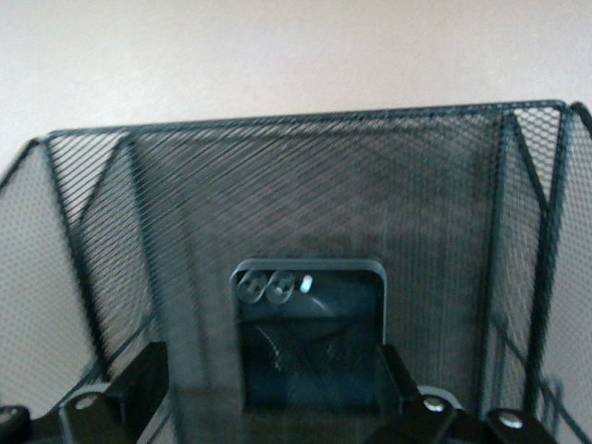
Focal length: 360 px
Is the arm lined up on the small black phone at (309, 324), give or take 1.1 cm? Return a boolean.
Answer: False
